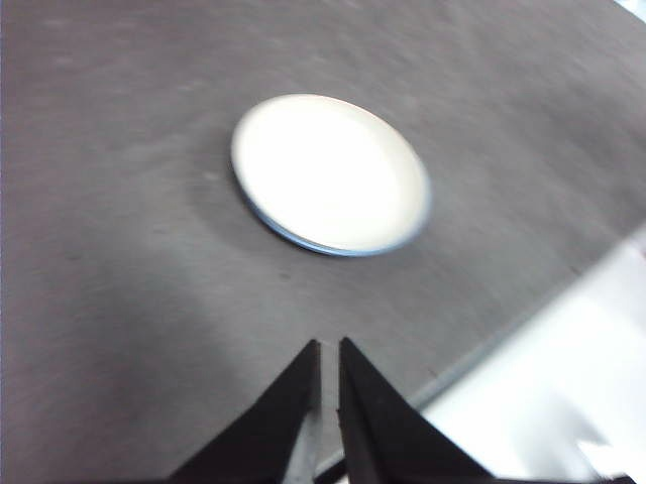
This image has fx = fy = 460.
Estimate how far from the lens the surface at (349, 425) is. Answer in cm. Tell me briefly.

About 9.9 centimetres.

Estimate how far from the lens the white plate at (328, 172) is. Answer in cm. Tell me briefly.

About 49.6 centimetres.

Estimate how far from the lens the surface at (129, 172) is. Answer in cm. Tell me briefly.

About 45.7 centimetres.

